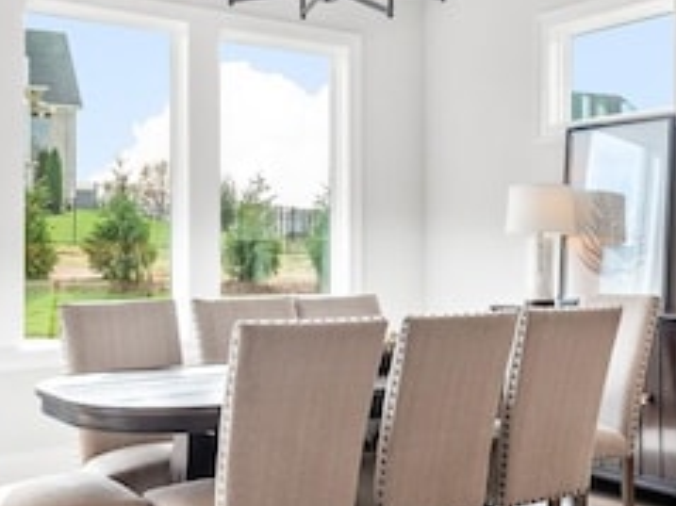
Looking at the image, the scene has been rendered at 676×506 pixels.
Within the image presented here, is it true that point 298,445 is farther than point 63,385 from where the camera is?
No

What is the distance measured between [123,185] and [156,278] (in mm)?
535

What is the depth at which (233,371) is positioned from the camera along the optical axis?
8.42 ft

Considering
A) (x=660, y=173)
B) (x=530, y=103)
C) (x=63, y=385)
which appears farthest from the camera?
(x=530, y=103)

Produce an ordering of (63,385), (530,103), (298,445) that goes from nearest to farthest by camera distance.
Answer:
(298,445) → (63,385) → (530,103)

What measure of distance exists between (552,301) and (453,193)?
132 cm

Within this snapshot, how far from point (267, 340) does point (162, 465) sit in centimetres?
114

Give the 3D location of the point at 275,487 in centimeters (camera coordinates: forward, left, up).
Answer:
(267, 16, -61)

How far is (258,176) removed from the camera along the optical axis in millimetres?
5981

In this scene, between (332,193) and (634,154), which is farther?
(332,193)

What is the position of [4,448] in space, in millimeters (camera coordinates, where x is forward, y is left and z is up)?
(5058, 1596, -940)

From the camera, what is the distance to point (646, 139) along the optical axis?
16.1 feet

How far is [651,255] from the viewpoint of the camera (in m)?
4.83

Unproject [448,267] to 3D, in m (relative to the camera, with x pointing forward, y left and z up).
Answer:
(6.25, -0.69, -0.09)

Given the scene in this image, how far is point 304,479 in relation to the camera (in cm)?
272

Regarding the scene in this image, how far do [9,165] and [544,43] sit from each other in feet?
9.41

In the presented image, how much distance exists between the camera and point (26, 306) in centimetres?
518

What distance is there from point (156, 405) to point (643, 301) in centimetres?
197

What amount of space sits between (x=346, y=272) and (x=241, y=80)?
51.5 inches

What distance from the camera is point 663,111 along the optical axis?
16.0 feet

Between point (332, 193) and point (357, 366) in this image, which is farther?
point (332, 193)

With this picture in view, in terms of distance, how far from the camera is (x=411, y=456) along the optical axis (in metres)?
2.97

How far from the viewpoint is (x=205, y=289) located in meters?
5.66
